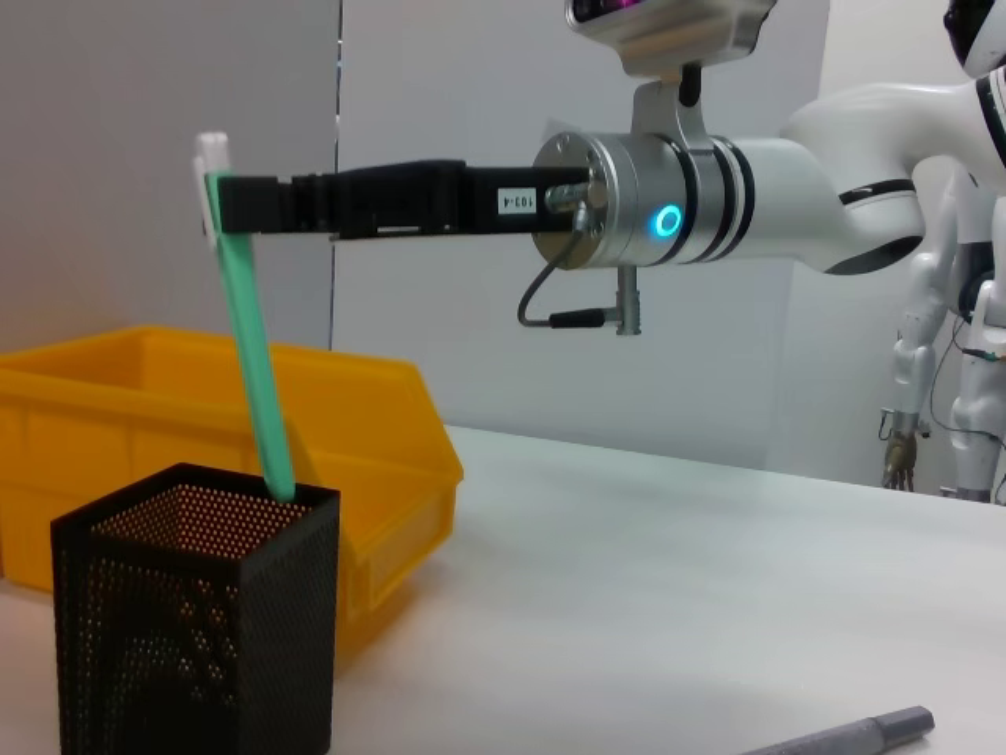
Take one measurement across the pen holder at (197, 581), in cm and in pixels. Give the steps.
Actual span ~ 9.6 cm
Edges: (55, 609), (334, 609)
Span in pixels = 334 - 55 = 279 px
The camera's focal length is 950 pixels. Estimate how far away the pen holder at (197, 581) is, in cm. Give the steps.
Distance from the camera = focal length * actual span / span in pixels = 950 * 9.6 / 279 = 32.7 cm
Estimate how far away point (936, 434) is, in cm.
231.0
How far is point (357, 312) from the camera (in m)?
0.870
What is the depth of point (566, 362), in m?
0.844
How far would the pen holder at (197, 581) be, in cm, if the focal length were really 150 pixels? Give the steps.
Distance from the camera = focal length * actual span / span in pixels = 150 * 9.6 / 279 = 5.2 cm
